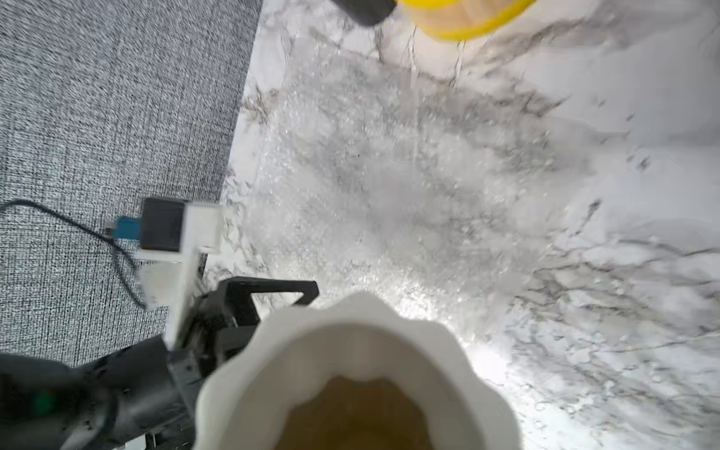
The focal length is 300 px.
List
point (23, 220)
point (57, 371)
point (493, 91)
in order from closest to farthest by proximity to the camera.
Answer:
point (57, 371) < point (493, 91) < point (23, 220)

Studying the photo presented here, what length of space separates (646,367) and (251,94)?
611mm

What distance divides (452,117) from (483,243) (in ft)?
0.394

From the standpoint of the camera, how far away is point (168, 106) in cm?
55.3

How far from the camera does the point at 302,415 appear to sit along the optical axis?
0.082 meters

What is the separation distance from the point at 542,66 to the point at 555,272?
0.515 ft

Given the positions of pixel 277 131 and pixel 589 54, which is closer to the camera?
pixel 589 54

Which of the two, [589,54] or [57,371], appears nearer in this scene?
[57,371]

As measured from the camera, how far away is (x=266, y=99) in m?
0.520

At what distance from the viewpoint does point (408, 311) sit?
314mm

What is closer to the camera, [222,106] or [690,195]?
[690,195]

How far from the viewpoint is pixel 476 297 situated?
0.888 feet

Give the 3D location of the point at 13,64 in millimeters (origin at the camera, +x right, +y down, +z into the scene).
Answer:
(-483, -208, 421)

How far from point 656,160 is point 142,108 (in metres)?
0.682

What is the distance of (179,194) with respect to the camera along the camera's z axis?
0.614 metres

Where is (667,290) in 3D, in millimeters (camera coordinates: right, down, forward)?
(200, 40, 194)

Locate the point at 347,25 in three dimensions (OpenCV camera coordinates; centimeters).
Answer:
(-1.7, -24.6, 40.5)

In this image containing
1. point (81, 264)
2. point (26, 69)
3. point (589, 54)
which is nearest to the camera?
point (589, 54)

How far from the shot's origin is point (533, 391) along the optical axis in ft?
0.773

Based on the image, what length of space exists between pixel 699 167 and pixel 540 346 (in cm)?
14.9

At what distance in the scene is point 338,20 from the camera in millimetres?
417

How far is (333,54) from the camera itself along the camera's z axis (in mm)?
419

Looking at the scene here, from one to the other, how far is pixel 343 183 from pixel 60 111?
0.463 m
